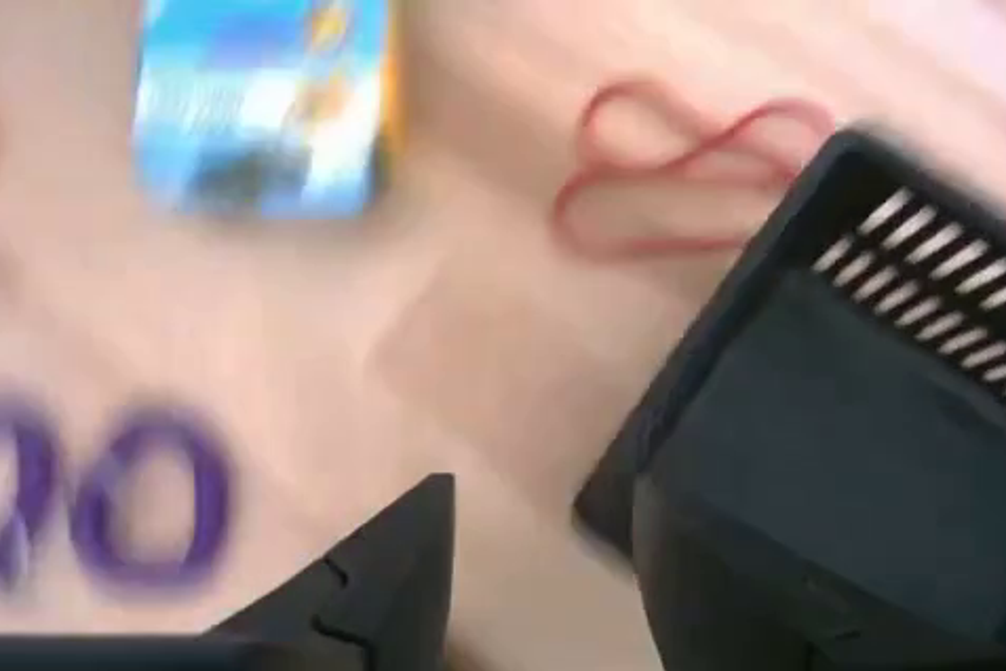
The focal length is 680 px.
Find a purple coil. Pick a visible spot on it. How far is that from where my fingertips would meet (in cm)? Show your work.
Where the fingertips would meet: pixel (557, 501), depth ~ 10.9 cm
Purple coil: pixel (157, 425), depth ~ 21.2 cm
Forward = object depth - fingertip depth = 21.2 - 10.9 = 10.3 cm
Right of the fingertips ~ -11.5 cm
Down from the fingertips ~ -0.6 cm
Total distance = sqrt(forward**2 + right**2 + down**2) = sqrt(10.3**2 + (-11.5)**2 + (-0.6)**2) = 15.4 cm
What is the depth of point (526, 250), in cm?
21.0
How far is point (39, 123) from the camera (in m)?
0.225
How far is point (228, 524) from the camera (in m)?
0.206
